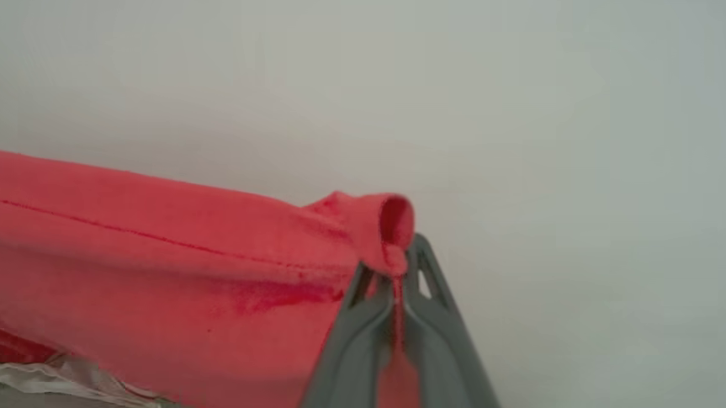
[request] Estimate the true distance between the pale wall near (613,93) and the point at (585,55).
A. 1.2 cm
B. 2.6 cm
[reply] B
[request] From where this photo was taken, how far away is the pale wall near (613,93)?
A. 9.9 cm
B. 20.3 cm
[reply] B
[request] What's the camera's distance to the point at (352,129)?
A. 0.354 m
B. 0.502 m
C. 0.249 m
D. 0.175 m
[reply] C
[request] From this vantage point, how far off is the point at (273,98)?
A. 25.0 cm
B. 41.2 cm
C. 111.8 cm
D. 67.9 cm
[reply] A
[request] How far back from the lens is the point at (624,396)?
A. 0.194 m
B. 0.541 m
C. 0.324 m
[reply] C
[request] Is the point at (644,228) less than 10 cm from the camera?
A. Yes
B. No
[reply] B
